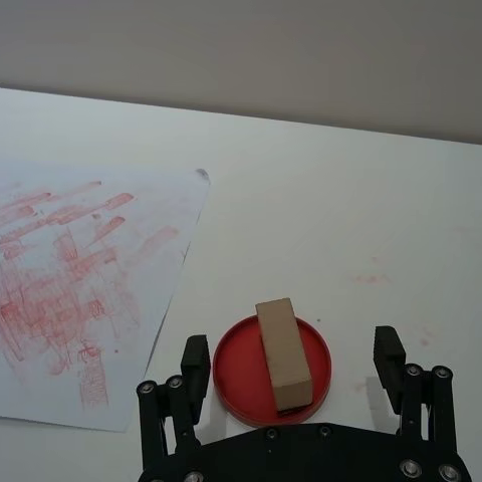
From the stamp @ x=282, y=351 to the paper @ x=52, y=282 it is sixteen centimetres.
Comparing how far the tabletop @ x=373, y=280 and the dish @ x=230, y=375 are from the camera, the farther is the tabletop.
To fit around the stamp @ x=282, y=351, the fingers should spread two centimetres.
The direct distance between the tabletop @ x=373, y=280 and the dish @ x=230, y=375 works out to twelve centimetres.
